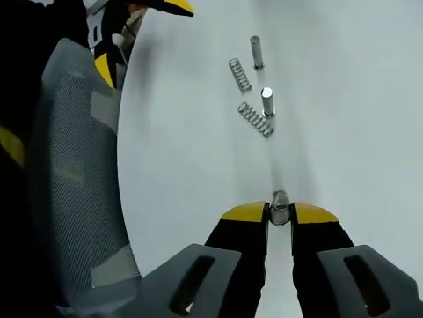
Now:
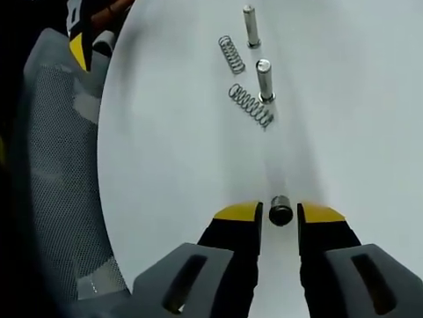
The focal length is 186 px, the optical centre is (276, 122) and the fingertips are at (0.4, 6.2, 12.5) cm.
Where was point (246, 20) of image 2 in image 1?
[253, 48]
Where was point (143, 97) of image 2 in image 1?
[161, 109]
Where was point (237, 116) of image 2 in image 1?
[243, 128]
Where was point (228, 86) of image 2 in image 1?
[237, 104]
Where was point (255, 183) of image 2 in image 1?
[260, 186]
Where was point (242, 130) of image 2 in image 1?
[248, 140]
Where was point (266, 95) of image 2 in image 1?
[268, 112]
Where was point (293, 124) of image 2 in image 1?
[291, 135]
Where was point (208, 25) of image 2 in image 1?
[218, 43]
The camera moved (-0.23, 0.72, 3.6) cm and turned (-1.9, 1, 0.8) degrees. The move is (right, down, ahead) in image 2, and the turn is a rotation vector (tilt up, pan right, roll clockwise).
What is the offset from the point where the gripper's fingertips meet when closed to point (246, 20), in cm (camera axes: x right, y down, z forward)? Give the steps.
Same point in image 1: (253, 48)
Lens distortion: too large to triangulate
Depth by eye ≈ 17.1 cm
Right of the camera ≈ -3.1 cm
Down from the camera ≈ -10.6 cm
From the fingertips = (right, down, depth) - fingertips = (-3.1, -10.6, 17.1) - (0.4, 6.2, 12.5) = (-3.5, -16.8, 4.6) cm
Between the fingers? no
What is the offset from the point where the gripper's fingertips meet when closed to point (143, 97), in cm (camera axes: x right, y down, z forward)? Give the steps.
Same point in image 1: (161, 109)
Lens distortion: too large to triangulate
Depth by eye ≈ 19.5 cm
Right of the camera ≈ -17.1 cm
Down from the camera ≈ -3.3 cm
From the fingertips = (right, down, depth) - fingertips = (-17.1, -3.3, 19.5) - (0.4, 6.2, 12.5) = (-17.5, -9.5, 7.0) cm
Between the fingers? no
